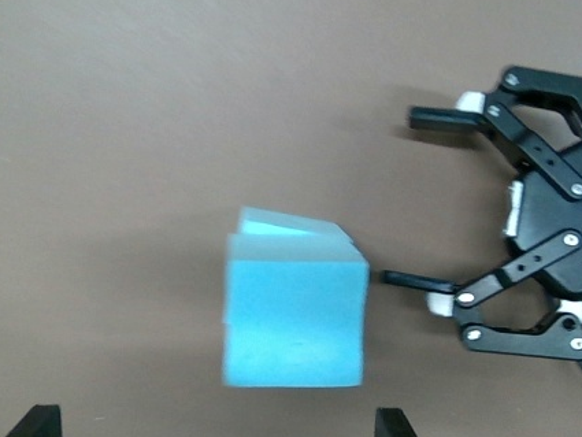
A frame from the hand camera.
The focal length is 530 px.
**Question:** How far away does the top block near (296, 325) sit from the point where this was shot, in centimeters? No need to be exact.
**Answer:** 22 centimeters

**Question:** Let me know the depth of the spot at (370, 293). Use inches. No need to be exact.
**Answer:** 14 inches

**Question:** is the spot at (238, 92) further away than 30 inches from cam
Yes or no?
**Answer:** No

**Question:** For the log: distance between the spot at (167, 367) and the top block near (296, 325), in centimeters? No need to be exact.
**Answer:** 16 centimeters

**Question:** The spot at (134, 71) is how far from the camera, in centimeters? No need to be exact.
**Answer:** 31 centimeters

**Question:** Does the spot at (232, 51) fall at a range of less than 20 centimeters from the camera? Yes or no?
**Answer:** No

